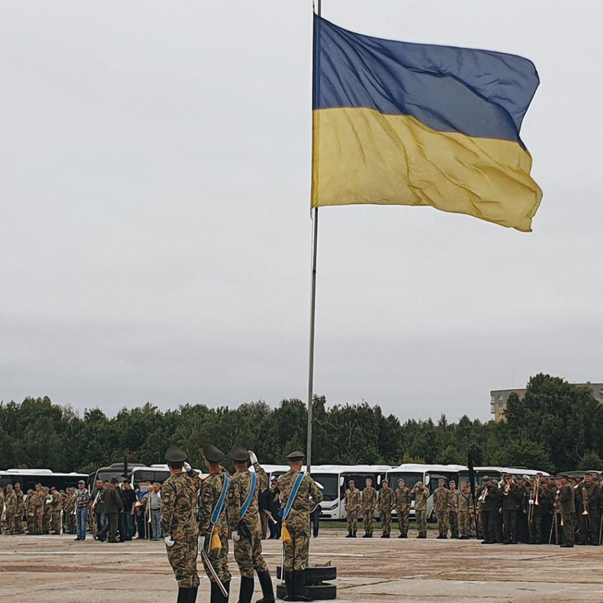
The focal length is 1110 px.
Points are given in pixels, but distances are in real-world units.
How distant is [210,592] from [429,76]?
6.92 metres

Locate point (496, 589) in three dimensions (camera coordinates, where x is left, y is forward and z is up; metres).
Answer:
(-2.43, 13.88, -3.60)

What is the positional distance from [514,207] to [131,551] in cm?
1378

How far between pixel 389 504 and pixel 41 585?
59.2 feet

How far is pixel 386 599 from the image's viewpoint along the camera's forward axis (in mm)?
12800

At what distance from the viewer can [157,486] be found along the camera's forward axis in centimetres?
2972

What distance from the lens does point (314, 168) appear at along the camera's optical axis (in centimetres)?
1343

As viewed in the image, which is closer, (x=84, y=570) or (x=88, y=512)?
(x=84, y=570)

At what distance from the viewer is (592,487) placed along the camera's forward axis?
25629 mm

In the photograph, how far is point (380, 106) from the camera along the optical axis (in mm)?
13942

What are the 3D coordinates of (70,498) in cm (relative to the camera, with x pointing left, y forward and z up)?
(739, 3553, -631)

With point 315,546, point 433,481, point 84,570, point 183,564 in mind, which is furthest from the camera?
point 433,481

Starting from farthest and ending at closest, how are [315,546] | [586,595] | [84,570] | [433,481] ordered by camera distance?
[433,481] > [315,546] > [84,570] > [586,595]

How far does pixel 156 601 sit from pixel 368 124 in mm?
6258

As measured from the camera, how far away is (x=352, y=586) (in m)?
14.6

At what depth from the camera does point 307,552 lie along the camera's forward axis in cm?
1239

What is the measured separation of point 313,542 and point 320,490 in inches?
609

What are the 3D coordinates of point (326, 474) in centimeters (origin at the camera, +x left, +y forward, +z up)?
(-105, 4743, -738)

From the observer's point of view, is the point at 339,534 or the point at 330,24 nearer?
the point at 330,24

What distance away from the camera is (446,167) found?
46.3ft

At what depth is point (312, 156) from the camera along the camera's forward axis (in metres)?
13.5

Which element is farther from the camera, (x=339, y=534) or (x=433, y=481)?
(x=433, y=481)

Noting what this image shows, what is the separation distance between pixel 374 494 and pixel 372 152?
2053 centimetres
